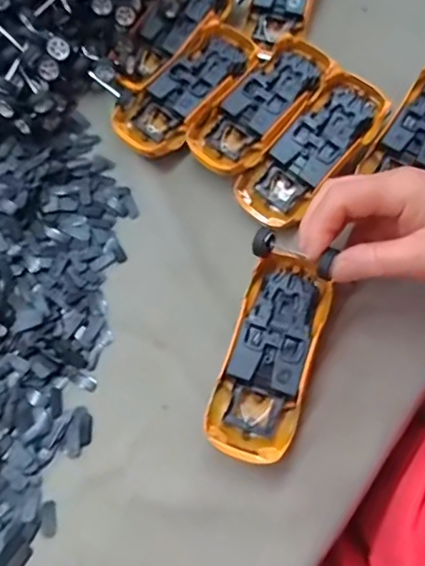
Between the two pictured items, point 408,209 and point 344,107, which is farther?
point 344,107

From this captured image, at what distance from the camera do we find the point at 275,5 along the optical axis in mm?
449

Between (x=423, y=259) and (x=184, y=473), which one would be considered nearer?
(x=423, y=259)

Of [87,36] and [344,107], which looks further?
[87,36]

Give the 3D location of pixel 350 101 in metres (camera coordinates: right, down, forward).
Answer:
(0.103, -0.136, 0.397)

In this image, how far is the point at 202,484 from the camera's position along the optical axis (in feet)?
1.139

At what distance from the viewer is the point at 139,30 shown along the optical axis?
0.450 m

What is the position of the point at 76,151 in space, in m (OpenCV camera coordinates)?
(-0.109, -0.106, 0.438)

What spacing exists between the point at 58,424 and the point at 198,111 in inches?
9.53

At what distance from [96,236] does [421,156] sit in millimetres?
244

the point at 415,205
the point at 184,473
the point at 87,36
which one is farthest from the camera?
the point at 87,36

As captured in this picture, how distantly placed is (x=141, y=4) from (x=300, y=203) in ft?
0.724

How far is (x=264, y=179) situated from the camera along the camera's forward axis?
40.9cm

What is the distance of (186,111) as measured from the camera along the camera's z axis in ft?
1.344

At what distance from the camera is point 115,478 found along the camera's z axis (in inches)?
14.02

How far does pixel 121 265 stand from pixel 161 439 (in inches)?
4.94

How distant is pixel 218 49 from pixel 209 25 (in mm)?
22

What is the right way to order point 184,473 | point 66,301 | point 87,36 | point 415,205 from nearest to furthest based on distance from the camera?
1. point 415,205
2. point 184,473
3. point 66,301
4. point 87,36

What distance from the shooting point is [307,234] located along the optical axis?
12.97 inches

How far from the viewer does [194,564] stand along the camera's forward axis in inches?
12.96

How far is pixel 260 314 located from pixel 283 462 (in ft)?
0.294

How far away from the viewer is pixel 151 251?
0.404 m

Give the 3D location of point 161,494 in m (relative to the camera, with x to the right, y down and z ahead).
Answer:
(-0.031, 0.129, 0.349)
